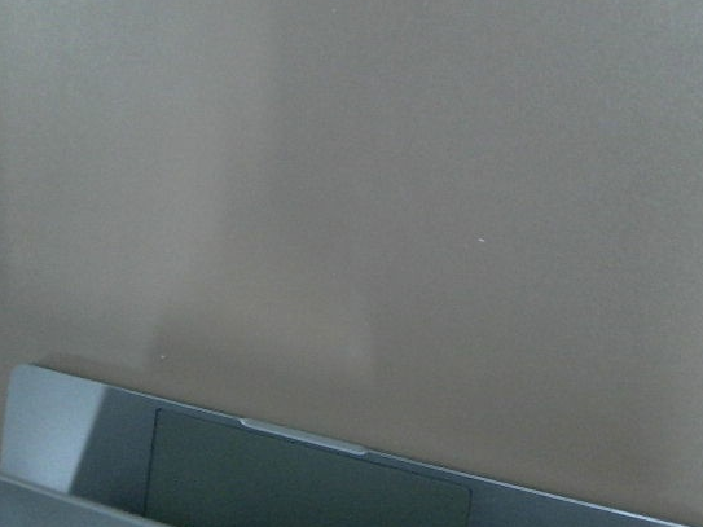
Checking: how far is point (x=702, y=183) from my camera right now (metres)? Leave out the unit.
0.201
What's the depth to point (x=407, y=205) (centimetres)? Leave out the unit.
23.5
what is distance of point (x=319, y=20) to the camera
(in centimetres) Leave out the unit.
24.8
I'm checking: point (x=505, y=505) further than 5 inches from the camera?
Yep
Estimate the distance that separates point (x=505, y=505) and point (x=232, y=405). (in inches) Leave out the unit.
4.7
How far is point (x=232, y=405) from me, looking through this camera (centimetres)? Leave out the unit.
25.9
